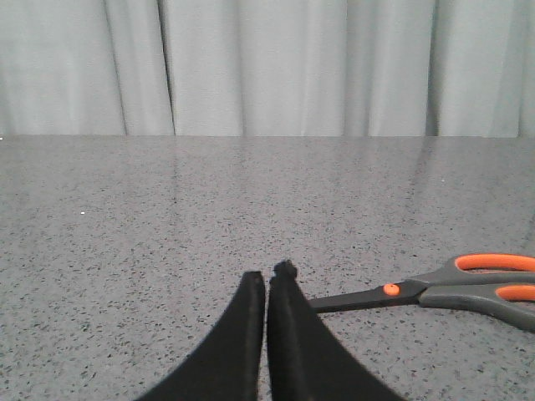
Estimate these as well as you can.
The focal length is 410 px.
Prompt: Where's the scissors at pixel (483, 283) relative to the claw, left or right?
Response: right

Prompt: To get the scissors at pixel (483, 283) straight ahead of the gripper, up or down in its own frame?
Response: down

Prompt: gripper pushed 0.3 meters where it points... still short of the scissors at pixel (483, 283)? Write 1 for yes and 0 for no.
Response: 0

